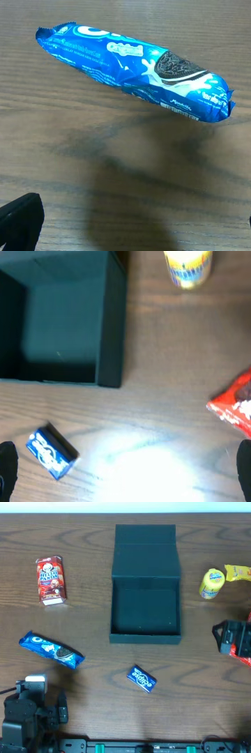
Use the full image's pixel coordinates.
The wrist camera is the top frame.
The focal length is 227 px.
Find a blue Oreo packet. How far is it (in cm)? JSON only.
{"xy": [132, 72], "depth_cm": 19.4}
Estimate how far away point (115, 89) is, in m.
0.227
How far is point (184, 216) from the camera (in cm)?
18.4
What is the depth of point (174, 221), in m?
0.183
